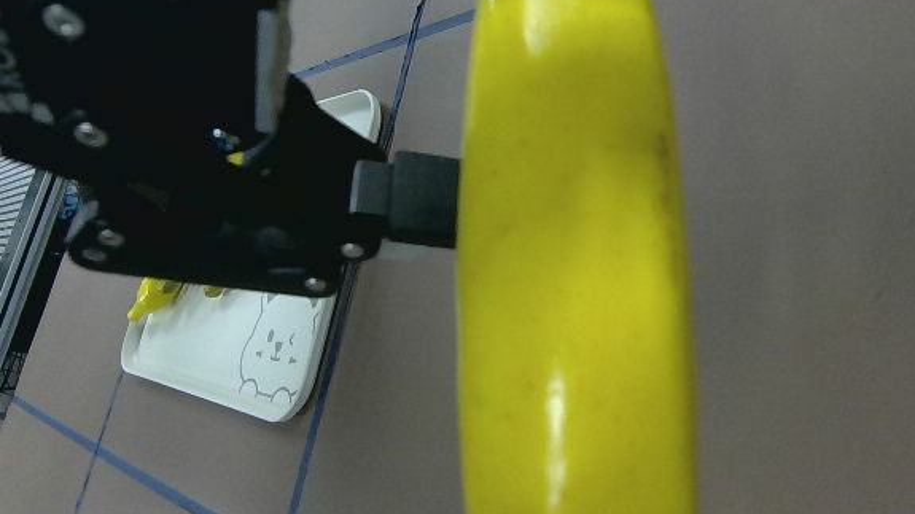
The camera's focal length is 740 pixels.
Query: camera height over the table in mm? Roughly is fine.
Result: 297
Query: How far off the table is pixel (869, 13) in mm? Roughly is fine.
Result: 0
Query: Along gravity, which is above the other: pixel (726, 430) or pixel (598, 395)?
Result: pixel (598, 395)
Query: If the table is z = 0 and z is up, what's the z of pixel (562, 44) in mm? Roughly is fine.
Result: 214
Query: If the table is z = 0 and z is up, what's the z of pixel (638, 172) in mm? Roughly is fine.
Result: 202
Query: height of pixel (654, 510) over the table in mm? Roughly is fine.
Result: 194
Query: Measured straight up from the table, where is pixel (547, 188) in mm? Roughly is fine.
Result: 213
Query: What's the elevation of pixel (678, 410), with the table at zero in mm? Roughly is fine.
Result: 192
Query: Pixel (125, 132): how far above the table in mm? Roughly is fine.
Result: 258
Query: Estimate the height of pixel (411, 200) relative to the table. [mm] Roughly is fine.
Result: 189
